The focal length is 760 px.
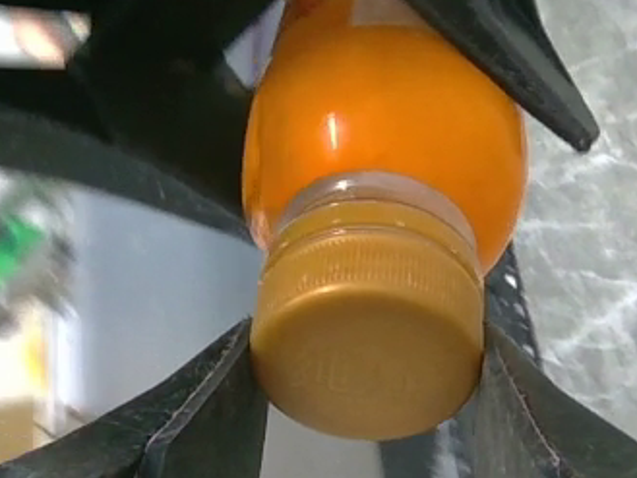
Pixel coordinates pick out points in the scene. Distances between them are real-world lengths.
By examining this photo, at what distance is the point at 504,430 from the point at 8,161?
0.373 feet

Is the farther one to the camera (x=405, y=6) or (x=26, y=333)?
(x=26, y=333)

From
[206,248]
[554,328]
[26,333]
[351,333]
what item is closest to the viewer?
[351,333]

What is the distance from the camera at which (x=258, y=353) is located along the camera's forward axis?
0.410 ft

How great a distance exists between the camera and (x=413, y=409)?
12.8 centimetres

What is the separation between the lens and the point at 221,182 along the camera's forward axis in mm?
178

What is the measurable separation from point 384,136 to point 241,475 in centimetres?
6.3

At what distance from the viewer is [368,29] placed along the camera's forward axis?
148 millimetres

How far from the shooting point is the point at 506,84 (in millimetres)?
149

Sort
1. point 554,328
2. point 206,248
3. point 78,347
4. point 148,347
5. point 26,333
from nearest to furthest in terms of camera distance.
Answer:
1. point 554,328
2. point 206,248
3. point 148,347
4. point 78,347
5. point 26,333

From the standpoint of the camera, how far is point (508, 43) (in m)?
0.145

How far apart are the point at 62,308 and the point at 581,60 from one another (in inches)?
23.53

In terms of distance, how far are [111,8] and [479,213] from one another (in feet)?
0.304

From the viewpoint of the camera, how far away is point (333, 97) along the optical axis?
0.142 m

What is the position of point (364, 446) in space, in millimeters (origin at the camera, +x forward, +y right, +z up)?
(452, 28, -123)

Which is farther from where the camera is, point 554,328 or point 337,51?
point 554,328

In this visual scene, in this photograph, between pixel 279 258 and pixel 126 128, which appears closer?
pixel 279 258

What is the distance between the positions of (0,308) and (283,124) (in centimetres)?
83.3

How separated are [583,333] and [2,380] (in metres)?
0.734

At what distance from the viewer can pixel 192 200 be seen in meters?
0.177

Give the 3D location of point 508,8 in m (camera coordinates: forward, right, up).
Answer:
(0.154, 0.039, 0.047)

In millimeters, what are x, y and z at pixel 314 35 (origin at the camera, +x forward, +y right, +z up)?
(154, -1, 41)

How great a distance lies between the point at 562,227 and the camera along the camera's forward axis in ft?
1.244
